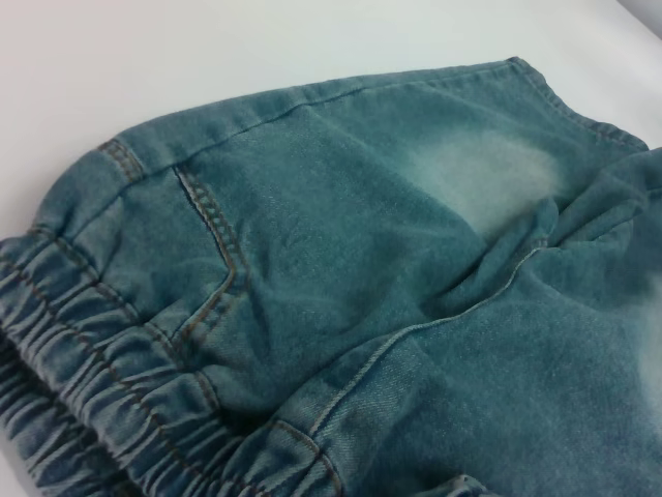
* **larger camera distance the point at column 522, row 46 or the point at column 68, row 372:** point at column 522, row 46
* **the ruffled waist at column 93, row 383 camera distance (inches):** 8.5
* **camera depth of the point at column 34, row 441 (inches):** 8.1
* **point-to-point distance the point at column 170, row 340–the ruffled waist at column 93, row 383 (inches):** 1.3
